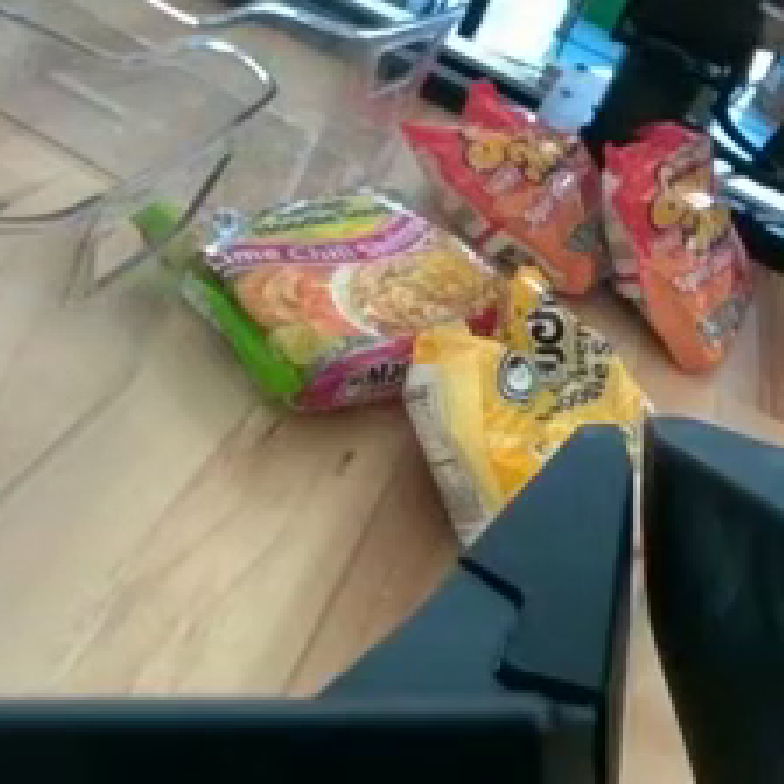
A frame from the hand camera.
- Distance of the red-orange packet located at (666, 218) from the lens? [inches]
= 22.5
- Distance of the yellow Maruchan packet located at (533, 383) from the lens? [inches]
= 14.6
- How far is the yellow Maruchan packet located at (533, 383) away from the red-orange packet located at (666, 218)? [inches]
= 8.7
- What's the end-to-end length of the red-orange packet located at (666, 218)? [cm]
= 12.2
